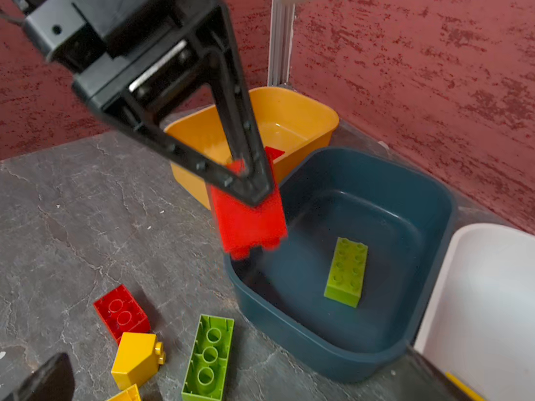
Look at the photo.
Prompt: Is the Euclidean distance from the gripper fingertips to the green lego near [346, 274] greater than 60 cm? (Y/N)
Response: N.

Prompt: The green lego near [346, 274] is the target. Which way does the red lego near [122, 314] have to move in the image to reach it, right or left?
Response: right

